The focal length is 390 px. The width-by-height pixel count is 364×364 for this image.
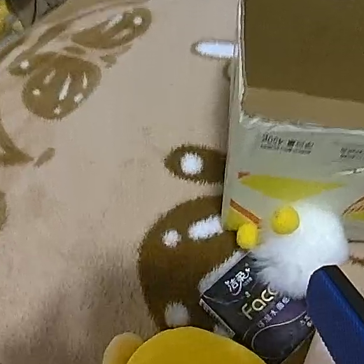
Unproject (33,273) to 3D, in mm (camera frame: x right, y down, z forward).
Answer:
(-101, 64, 253)

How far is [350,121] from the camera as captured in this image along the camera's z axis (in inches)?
12.48

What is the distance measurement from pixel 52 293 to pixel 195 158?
14.6 centimetres

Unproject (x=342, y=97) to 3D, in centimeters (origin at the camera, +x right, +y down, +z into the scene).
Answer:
(14.6, -7.3, 32.9)

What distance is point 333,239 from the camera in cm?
21.0

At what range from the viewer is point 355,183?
0.656 ft

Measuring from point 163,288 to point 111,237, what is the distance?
0.052m

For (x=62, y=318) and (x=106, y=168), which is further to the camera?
(x=106, y=168)

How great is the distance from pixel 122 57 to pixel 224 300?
28.2cm

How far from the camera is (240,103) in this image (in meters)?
0.181

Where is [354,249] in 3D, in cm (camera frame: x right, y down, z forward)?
(12.4, 4.9, 26.0)

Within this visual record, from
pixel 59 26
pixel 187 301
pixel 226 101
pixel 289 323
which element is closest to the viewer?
pixel 289 323

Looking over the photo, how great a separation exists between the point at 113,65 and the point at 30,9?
2.626 feet

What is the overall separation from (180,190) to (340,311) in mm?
205

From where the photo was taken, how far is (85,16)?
469 mm

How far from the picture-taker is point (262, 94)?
0.331 m

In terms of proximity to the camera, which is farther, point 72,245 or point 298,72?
point 298,72

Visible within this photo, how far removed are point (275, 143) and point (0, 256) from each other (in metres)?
0.206

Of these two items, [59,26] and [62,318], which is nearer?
[62,318]

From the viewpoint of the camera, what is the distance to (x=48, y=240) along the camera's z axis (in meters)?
0.268

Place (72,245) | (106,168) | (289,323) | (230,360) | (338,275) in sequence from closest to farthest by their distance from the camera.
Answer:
(338,275) → (230,360) → (289,323) → (72,245) → (106,168)

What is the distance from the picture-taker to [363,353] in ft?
0.251

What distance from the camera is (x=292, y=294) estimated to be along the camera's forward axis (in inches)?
8.38
